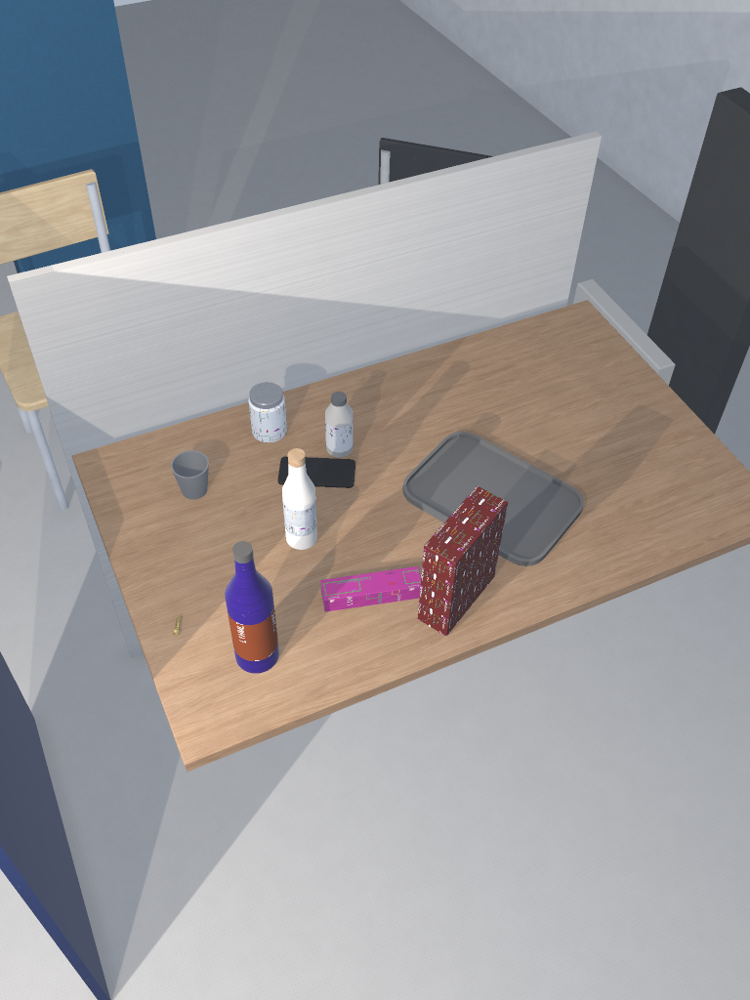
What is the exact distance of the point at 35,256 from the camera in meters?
3.292

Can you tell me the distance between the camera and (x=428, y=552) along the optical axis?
1626mm

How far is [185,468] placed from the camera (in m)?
1.960

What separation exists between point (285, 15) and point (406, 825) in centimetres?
450.0

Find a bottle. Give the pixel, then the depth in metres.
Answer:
(299,503), 1.780 metres

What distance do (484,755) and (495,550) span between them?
101.6cm

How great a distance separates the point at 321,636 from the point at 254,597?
0.786ft

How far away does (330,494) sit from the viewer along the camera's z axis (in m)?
1.973

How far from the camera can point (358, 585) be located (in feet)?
5.859

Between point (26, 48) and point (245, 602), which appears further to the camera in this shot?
point (26, 48)

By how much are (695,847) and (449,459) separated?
3.951 ft

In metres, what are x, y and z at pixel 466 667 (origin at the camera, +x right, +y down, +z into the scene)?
(0.253, 0.465, 2.767)

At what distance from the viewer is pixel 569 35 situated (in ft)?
14.272

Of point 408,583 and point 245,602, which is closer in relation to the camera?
point 245,602

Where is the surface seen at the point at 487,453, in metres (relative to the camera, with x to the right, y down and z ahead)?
(0.232, -0.095, 2.047)

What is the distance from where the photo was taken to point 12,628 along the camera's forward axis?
2826 mm

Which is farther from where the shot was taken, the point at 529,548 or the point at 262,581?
the point at 529,548

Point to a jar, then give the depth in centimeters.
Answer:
(268,412), 198.8 centimeters

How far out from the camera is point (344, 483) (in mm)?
1981
